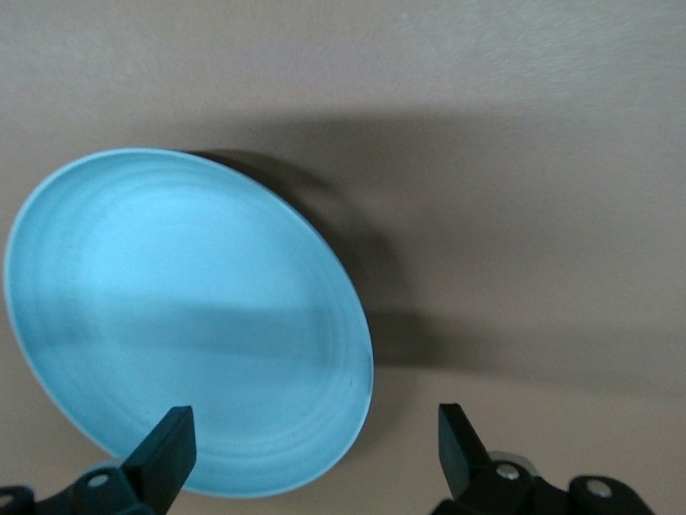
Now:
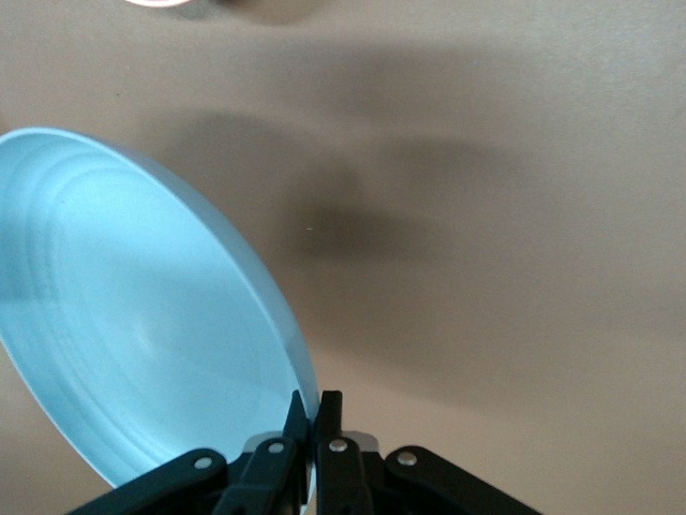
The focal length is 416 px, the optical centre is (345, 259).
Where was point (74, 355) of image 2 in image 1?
out of view
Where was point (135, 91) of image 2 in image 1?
out of view
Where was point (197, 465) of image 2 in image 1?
on the gripper
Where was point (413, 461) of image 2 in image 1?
on the gripper
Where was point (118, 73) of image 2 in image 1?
out of view
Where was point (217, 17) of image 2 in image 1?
out of view
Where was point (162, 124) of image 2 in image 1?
out of view
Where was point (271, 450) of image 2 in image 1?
on the gripper
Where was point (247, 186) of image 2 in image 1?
out of view
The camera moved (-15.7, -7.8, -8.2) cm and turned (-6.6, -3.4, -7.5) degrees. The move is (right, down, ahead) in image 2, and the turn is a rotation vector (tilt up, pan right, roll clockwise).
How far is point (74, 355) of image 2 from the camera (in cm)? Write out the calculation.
In image 1: out of view, so can't triangulate
Estimated depth ≈ 21.2 cm
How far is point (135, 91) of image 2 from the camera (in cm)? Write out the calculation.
In image 1: out of view, so can't triangulate
Estimated depth ≈ 31.0 cm
